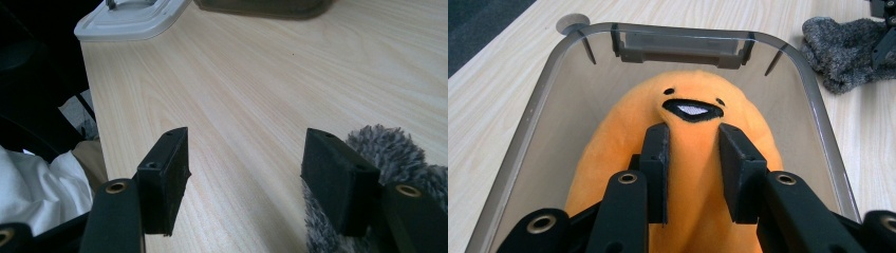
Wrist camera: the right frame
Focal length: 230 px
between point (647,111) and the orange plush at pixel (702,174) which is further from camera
point (647,111)
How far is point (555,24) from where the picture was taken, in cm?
34.2 cm
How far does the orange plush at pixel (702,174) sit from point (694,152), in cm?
1.0 cm
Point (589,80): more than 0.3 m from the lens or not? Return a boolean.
false
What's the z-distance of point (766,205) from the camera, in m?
0.071 m
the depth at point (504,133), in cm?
25.8 cm
